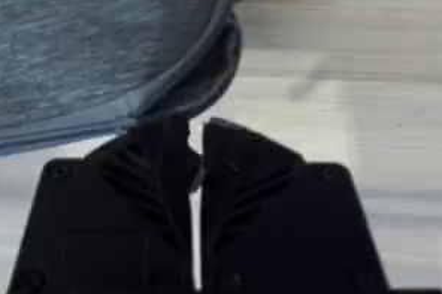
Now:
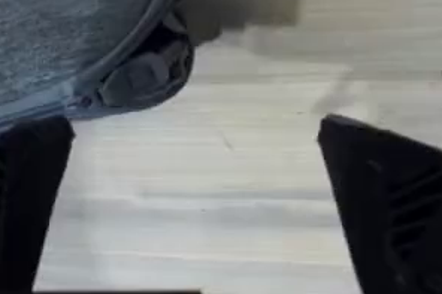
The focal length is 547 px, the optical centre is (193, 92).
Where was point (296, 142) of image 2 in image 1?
[317, 139]
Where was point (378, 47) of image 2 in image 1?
[416, 49]
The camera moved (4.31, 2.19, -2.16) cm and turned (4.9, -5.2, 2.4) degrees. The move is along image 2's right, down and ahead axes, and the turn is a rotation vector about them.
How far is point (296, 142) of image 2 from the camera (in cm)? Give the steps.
Same point in image 1: (317, 139)
Lens distortion: small
Without the rotation = (317, 139) rotated by (-4.9, 5.2, -2.4) degrees = (375, 182)
Parallax in x = 375 - 296 = 79 px
Pixels from centre = 375 - 193 = 182 px
Depth = (focal length * move right - pixels from centre * move ahead) / parallax = (547 * 4.31 - 182 * (-2.16)) / 79 = (2357.57 - (-393.12)) / 79 = 2750.69 / 79 = 34.8 cm
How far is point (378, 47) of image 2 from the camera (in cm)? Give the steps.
Same point in image 1: (416, 49)
Lens distortion: small
Without the rotation = (416, 49) rotated by (-4.9, 5.2, -2.4) degrees = (474, 84)
Parallax in x = 474 - 378 = 96 px
Pixels from centre = 474 - 193 = 281 px
Depth = (focal length * move right - pixels from centre * move ahead) / parallax = (547 * 4.31 - 281 * (-2.16)) / 96 = (2357.57 - (-606.96)) / 96 = 2964.53 / 96 = 30.9 cm
